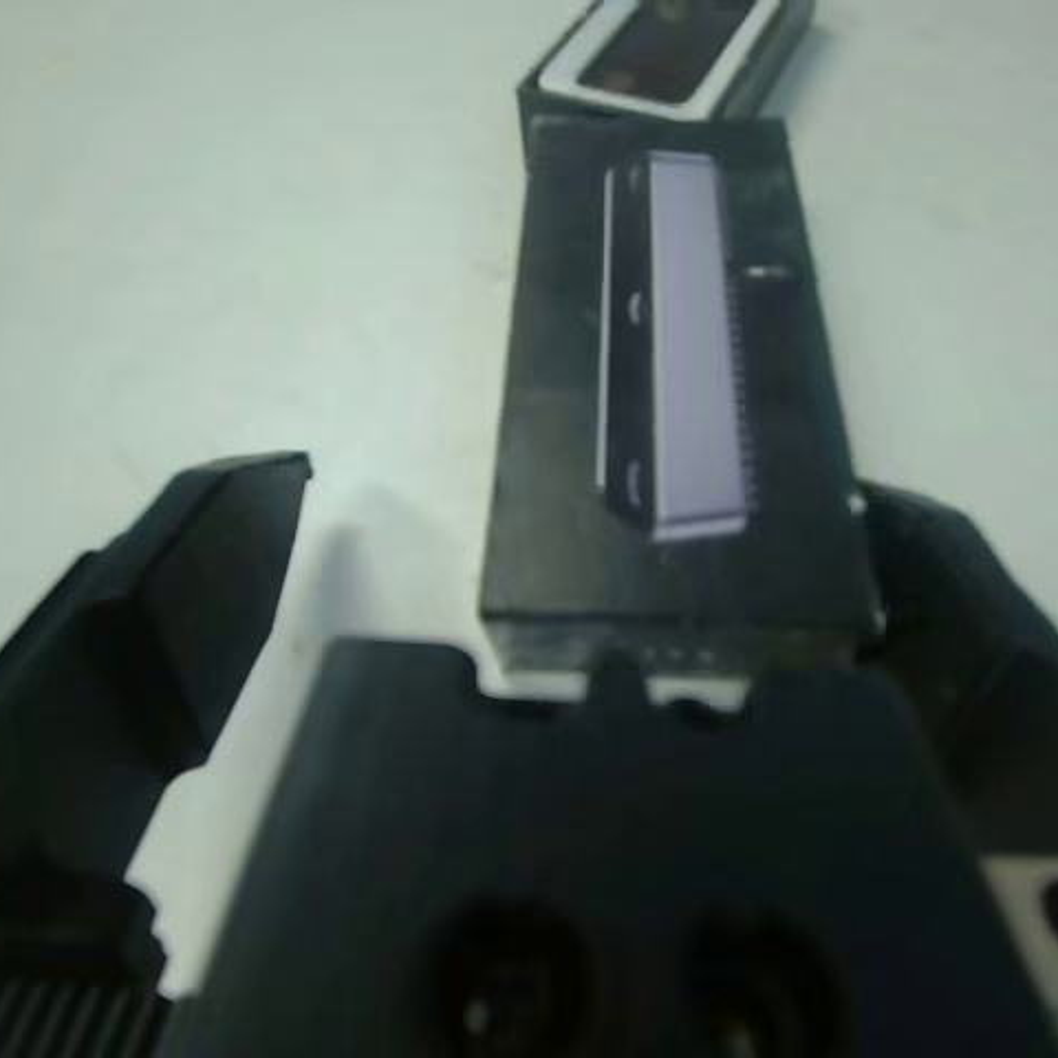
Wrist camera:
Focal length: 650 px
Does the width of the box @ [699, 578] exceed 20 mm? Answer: yep
